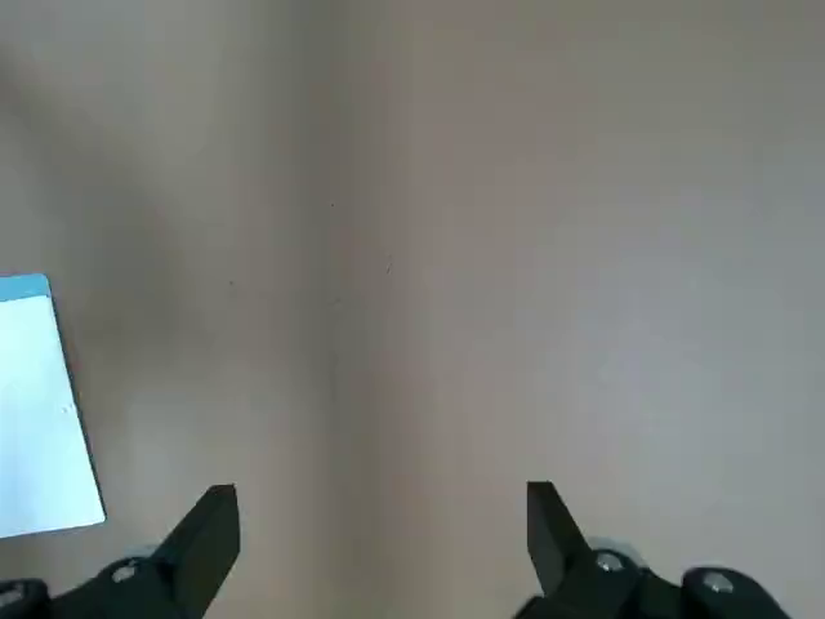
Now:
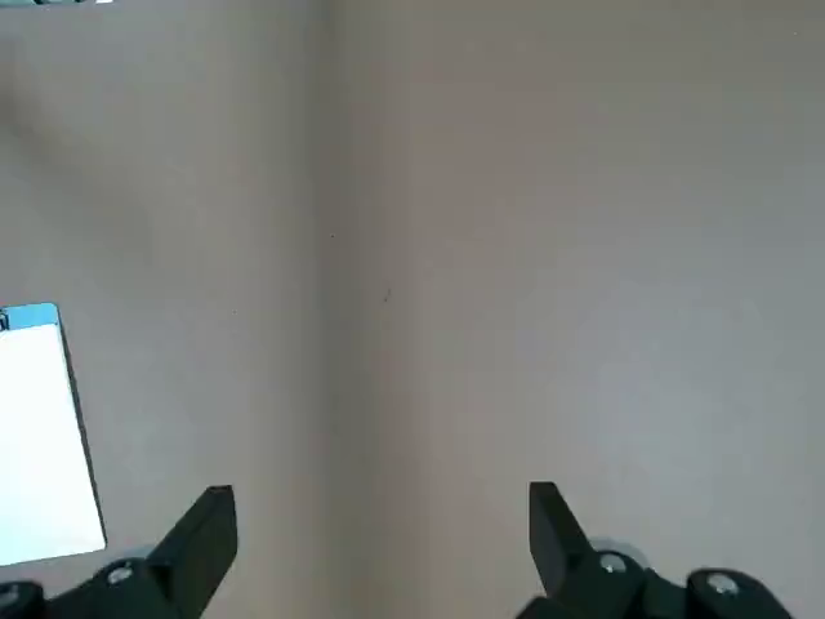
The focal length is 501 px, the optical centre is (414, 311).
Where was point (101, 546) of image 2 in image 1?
[101, 519]
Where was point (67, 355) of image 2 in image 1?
[60, 329]
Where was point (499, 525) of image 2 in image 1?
[504, 505]
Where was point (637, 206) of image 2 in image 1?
[654, 178]
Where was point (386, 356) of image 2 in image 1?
[389, 333]
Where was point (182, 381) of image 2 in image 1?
[179, 356]
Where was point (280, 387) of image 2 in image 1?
[280, 364]
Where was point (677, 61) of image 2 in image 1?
[703, 20]
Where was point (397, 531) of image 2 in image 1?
[400, 511]
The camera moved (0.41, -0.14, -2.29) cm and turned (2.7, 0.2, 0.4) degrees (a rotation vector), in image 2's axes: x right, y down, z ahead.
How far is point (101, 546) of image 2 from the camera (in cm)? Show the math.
Match in image 1: (101, 519)
Lens distortion: small
With the camera's turn undone = (101, 519) rotated by (-2.7, -0.2, -0.4) degrees = (93, 550)
Parallax in x = 93 - 101 = -8 px, too small to triangulate
Depth ~ 64.8 cm
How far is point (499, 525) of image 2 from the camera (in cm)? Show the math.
Match in image 1: (504, 505)
Lens distortion: small
With the camera's turn undone = (504, 505) rotated by (-2.7, -0.2, -0.4) degrees = (505, 532)
Parallax in y = 532 - 525 = 7 px, too small to triangulate
Depth ~ 64.4 cm
